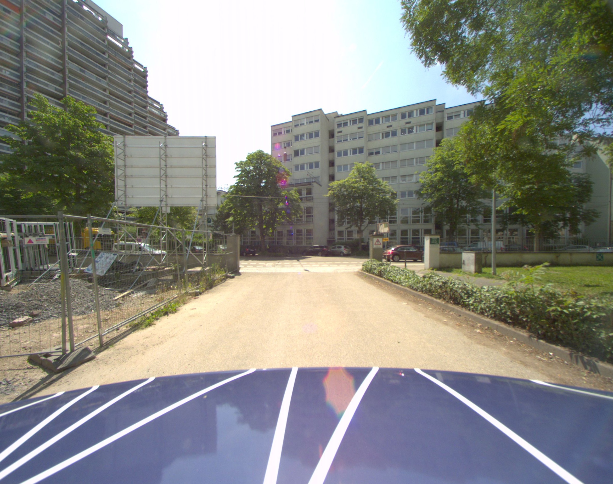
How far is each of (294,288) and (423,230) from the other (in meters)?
38.9

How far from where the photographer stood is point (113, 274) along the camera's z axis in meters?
9.17

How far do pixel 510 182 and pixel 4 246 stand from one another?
15.4 m

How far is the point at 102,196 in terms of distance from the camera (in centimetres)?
1476

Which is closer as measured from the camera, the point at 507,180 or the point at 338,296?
the point at 507,180

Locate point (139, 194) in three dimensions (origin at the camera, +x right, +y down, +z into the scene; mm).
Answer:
(-8287, -2341, 11453)

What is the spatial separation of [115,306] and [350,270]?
12408 millimetres

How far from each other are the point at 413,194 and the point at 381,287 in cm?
3847

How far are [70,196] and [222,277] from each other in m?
14.4

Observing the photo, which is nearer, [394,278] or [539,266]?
[394,278]

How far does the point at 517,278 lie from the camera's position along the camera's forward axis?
32.2ft

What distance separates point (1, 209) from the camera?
27353 millimetres

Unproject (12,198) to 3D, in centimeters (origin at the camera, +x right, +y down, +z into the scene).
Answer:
(-3610, -529, 2759)

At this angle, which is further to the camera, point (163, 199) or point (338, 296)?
point (163, 199)

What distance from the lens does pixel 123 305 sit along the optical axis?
6612 millimetres

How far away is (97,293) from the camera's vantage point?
7114 mm

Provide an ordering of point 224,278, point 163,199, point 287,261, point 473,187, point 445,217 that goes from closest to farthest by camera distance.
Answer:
1. point 473,187
2. point 224,278
3. point 163,199
4. point 287,261
5. point 445,217

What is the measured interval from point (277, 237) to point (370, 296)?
36001mm

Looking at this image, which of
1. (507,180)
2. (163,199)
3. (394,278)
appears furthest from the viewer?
(163,199)

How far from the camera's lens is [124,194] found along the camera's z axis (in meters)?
11.4

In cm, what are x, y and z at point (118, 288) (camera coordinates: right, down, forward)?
(-688, 170, 832)

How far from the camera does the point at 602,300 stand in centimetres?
616

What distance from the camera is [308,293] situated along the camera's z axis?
792cm
